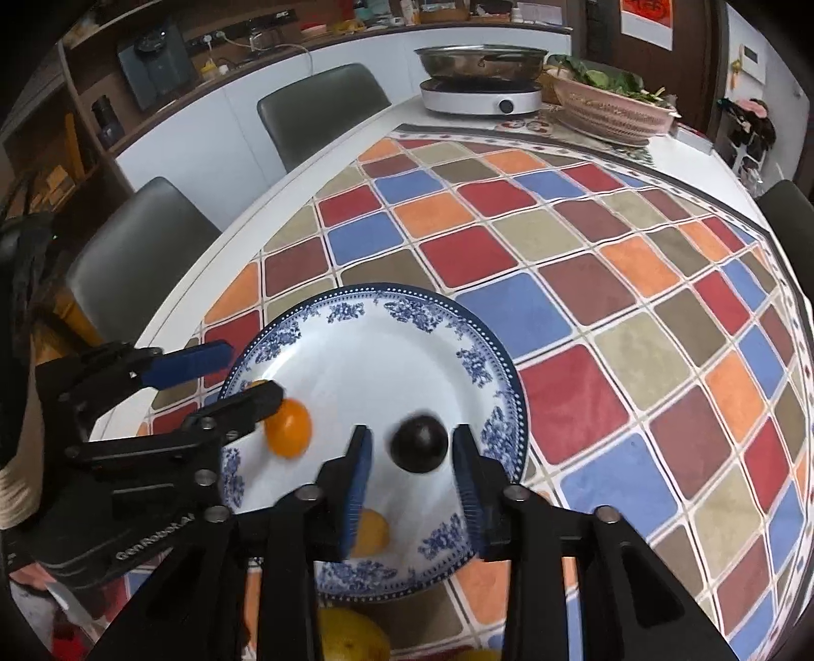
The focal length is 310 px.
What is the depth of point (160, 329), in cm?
29.3
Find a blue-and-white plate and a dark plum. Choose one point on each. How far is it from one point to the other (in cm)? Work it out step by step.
Blue-and-white plate: pixel (395, 298), depth ≈ 23.1 cm
Dark plum: pixel (420, 444), depth ≈ 10.8 cm
Gap in the image plane ≈ 7.4 cm
Depth gap = 23.1 − 10.8 = 12.3 cm
Distance = √(gap in the image plane² + depth gap²) = √(7.4² + 12.3²) = 14.4 cm
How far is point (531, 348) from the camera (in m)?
0.206
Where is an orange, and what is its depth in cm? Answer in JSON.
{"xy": [289, 427], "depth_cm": 18.2}
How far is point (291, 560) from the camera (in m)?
0.049
